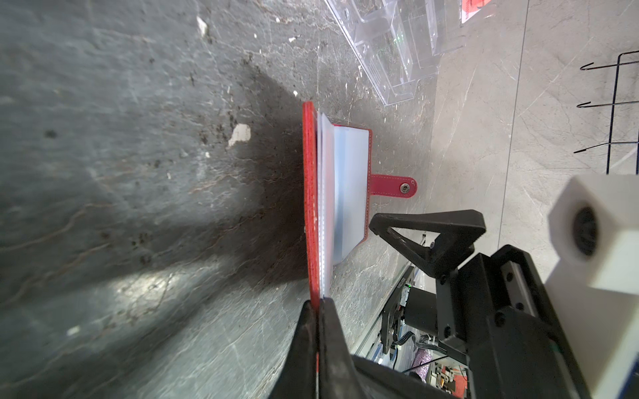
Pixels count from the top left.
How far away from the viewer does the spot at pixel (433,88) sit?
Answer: The camera is 55.3 centimetres from the spot at pixel (433,88).
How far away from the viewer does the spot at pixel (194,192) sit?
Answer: About 8.5 centimetres from the camera.
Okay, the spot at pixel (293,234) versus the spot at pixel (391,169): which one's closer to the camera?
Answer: Should be the spot at pixel (293,234).
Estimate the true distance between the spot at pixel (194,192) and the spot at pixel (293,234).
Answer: Roughly 6.5 centimetres in a straight line.
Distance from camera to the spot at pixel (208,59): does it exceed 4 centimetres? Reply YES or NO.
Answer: YES
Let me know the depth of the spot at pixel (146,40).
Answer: Somewhere near 6.9 centimetres.
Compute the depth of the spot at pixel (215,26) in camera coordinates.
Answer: Approximately 8.6 centimetres.
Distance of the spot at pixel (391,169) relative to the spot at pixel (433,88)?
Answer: About 36.9 centimetres apart.
